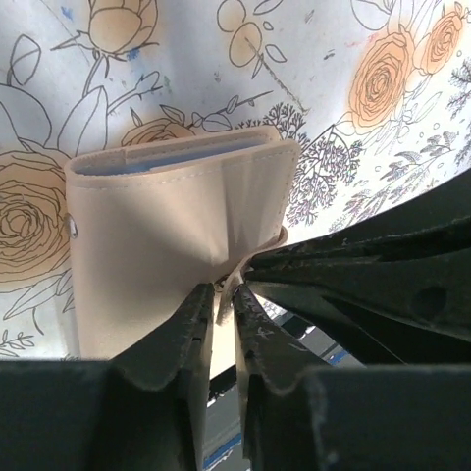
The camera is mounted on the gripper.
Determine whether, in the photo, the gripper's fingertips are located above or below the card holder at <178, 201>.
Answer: The gripper's fingertips appear below the card holder at <178, 201> in the photo.
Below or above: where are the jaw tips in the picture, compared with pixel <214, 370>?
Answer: In the picture, the jaw tips are above pixel <214, 370>.
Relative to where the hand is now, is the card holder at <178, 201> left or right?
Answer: From what I can see, left.
